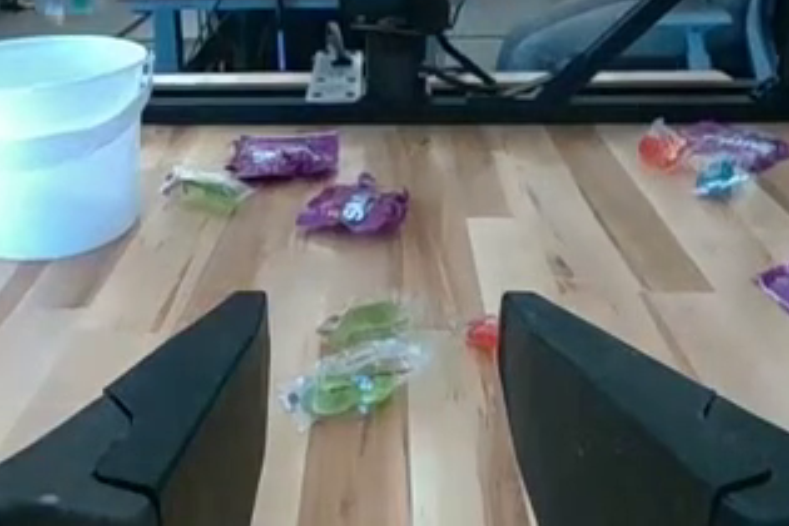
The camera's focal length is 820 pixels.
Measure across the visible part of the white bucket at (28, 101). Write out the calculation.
Actual span: about 15.0 cm
Opposite edges: (23, 38), (39, 258)
Apparent span = sqrt((39 - 23)^2 + (258 - 38)^2) = 221 px
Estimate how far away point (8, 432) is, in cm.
36.1
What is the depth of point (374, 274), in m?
0.486
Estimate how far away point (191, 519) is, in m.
0.065
